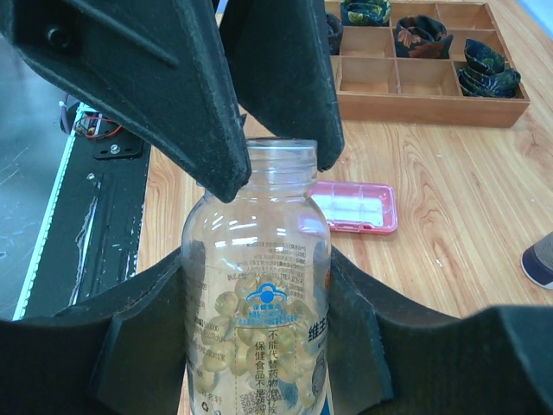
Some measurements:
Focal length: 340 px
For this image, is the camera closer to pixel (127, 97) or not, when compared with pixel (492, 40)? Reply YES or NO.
YES

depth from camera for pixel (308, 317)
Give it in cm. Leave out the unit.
10.0

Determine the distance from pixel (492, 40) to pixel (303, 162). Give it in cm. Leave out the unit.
61.7

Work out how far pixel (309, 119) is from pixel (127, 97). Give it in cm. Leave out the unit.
6.3

